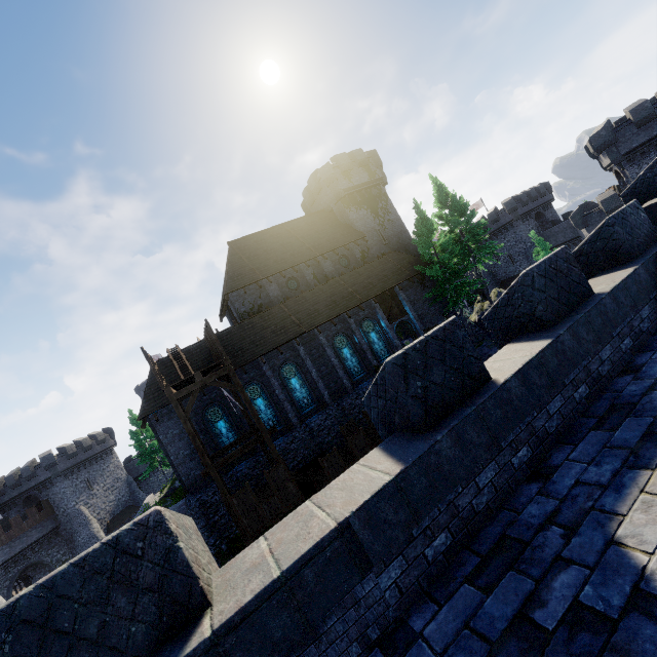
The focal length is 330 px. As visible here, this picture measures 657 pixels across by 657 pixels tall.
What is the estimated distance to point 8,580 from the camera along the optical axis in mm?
35688

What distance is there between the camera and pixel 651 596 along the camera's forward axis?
2256mm

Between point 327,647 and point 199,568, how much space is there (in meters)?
1.33

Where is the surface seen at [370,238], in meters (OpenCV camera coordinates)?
(4.33, -9.35, 34.19)

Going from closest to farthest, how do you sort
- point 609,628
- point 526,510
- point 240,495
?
1. point 609,628
2. point 526,510
3. point 240,495

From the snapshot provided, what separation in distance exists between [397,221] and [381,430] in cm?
3460

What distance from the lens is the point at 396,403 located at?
163 inches

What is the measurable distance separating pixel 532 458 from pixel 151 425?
24.1 metres

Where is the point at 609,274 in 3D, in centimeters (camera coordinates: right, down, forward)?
(545, -105, 638)

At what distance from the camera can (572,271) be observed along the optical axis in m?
5.61

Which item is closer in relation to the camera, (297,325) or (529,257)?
(297,325)

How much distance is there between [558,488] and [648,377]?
8.01ft

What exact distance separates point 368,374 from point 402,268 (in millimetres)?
11024

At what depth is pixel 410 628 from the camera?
2.93 m

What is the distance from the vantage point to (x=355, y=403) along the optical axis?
25.5m

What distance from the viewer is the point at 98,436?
4925 centimetres

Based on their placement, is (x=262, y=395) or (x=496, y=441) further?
(x=262, y=395)

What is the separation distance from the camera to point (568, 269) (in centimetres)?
558

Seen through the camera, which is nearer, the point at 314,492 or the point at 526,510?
the point at 526,510

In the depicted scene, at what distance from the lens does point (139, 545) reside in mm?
2785

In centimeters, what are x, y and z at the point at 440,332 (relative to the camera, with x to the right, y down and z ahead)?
(147, 5, 431)

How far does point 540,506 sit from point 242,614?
3.02m

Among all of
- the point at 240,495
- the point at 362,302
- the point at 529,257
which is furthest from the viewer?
the point at 529,257
